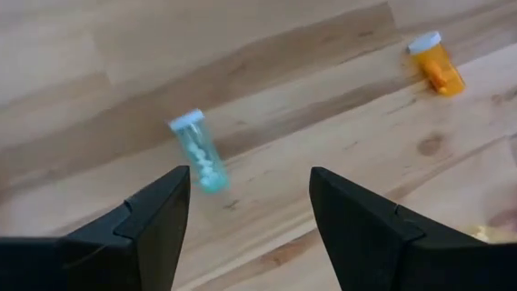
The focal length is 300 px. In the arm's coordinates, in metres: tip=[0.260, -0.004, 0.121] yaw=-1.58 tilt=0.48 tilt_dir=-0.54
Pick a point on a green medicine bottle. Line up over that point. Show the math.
Green medicine bottle: at (198, 149)
Spot straight below the gripper: (199, 162)
Offset right in the image ≈ 0.000 m
Offset up in the image ≈ 0.010 m
Image right, in the arm's axes = (cos(yaw), sin(yaw)) = (cos(-1.58), sin(-1.58)) = (-0.009, -1.000)
Image up, in the arm's axes = (-sin(yaw), cos(yaw)) = (1.000, -0.009)
Move = offset right · image right + offset up · image up = 0.000 · (-0.009, -1.000) + 0.010 · (1.000, -0.009) = (0.010, 0.000) m
New position = tip + move = (0.260, -0.004) + (0.010, 0.000) = (0.270, -0.004) m
Length of the move = √(0.010² + 0.000²) = 0.010 m
Already lined up (within 0.02 m)? 0.010 < 0.02, so yes
